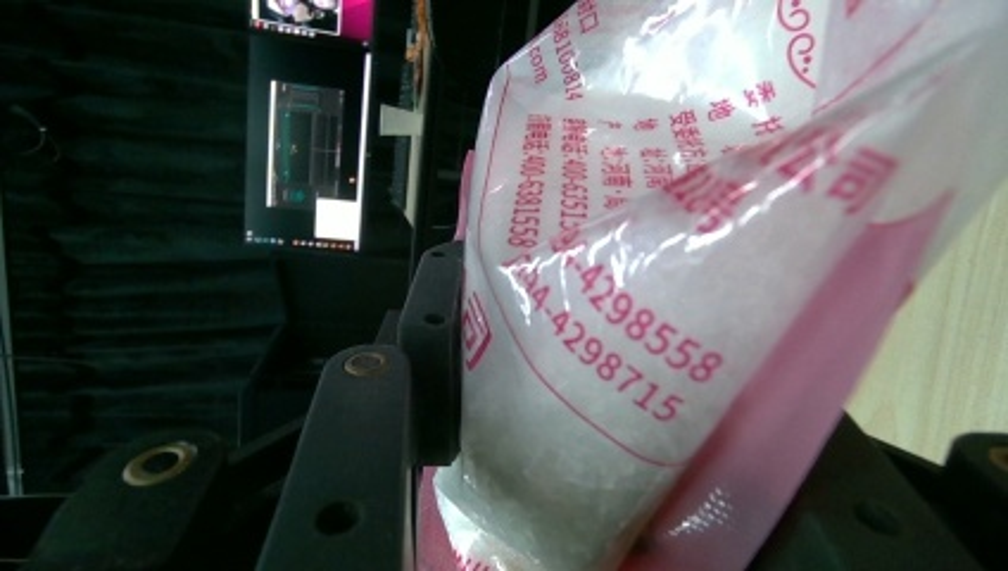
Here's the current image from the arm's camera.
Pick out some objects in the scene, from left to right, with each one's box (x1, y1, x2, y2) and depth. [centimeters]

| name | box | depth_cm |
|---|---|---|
| black curtain | [0, 0, 283, 492] | 210.3 |
| computer monitor | [245, 33, 371, 252] | 181.4 |

